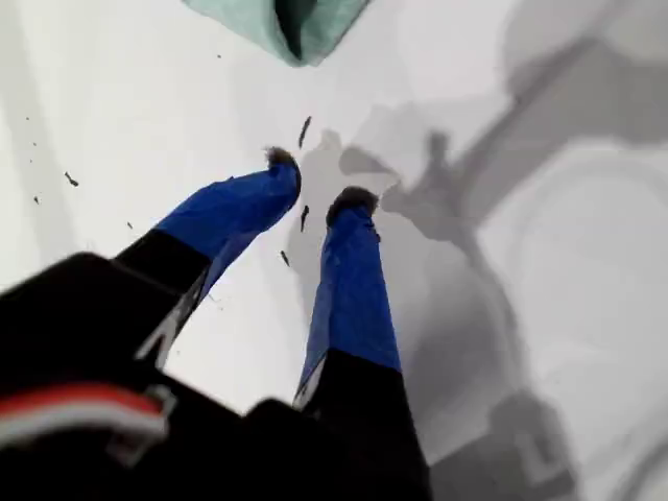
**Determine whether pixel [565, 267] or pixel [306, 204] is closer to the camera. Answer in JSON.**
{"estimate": "pixel [565, 267]"}

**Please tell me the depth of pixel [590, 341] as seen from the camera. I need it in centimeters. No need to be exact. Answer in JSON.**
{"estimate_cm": 17}

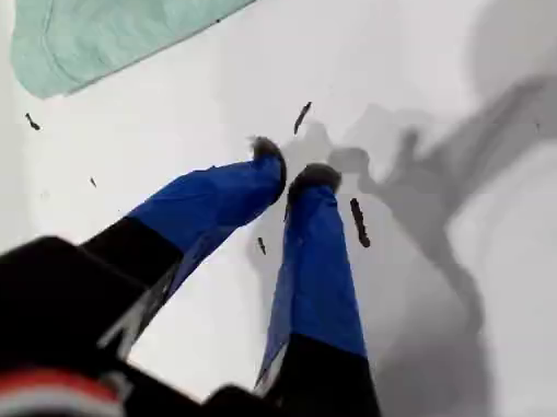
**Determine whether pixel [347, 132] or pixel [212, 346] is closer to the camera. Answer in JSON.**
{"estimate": "pixel [347, 132]"}

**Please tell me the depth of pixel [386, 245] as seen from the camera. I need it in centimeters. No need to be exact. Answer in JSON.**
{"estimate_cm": 19}

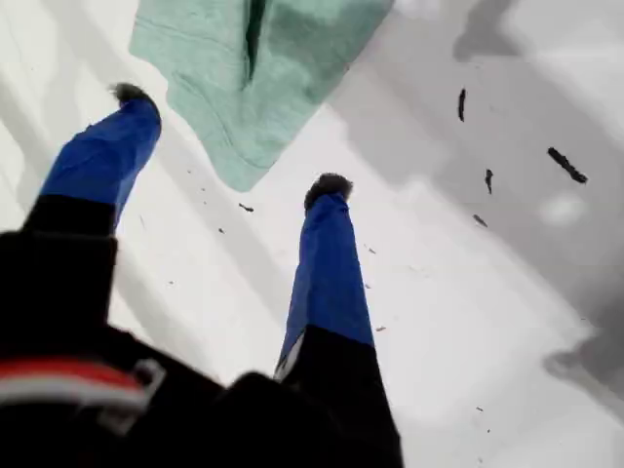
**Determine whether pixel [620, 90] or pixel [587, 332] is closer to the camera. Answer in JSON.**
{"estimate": "pixel [620, 90]"}

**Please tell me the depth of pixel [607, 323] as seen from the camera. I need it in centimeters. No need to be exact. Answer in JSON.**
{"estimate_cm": 19}

